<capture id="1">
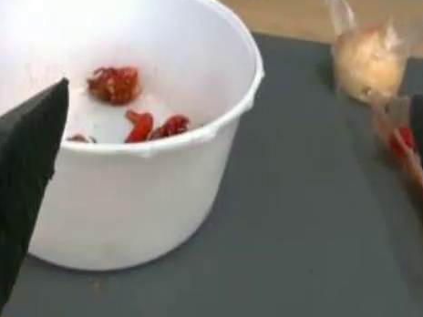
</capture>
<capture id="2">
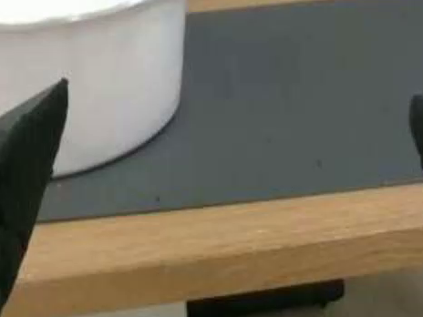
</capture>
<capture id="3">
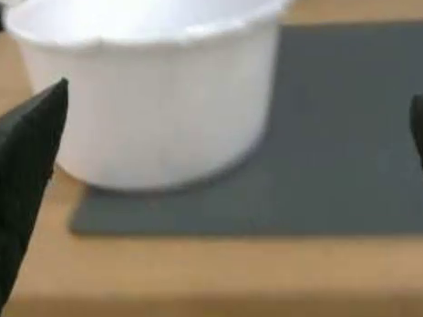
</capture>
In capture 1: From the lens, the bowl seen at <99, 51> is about 43.6 cm away.
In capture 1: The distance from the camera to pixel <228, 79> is 37.0 cm.
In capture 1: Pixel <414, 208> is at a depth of 40.4 cm.
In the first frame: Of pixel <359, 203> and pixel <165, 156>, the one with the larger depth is pixel <359, 203>.
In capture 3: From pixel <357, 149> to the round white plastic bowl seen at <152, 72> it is 18.0 cm.
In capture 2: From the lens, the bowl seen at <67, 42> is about 27.1 cm away.
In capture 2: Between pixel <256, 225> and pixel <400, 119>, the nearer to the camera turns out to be pixel <256, 225>.
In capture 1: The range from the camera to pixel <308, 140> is 45.1 cm.
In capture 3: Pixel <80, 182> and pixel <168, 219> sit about 8.6 cm from each other.
